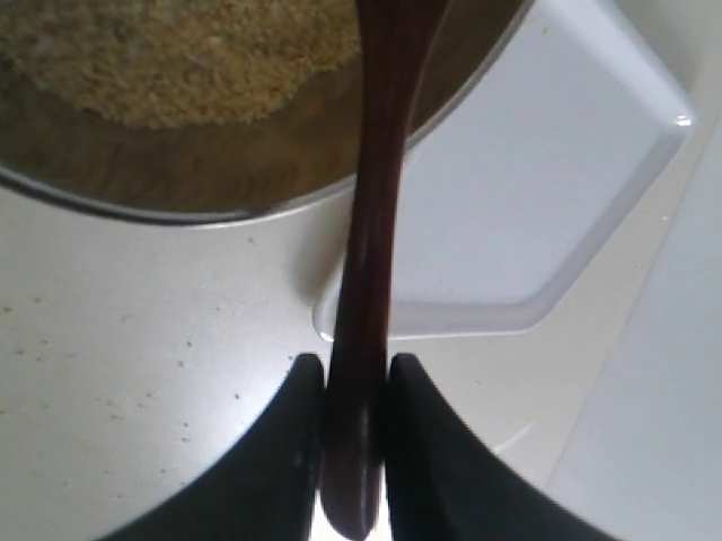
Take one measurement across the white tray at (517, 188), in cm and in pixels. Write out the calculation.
Real span: about 19.8 cm
Opposite edges: (395, 336), (640, 37)
Span in pixels = sqrt((640 - 395)^2 + (336 - 37)^2) = 387 px
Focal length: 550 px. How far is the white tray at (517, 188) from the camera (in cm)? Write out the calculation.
Depth = focal length * real span / span in pixels = 550 * 19.8 / 387 = 28.1 cm
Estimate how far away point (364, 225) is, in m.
0.107
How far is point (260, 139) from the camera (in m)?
0.130
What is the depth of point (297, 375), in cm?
10.4
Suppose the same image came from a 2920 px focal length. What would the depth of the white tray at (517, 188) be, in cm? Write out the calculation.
Depth = focal length * real span / span in pixels = 2920 * 19.8 / 387 = 149.4 cm
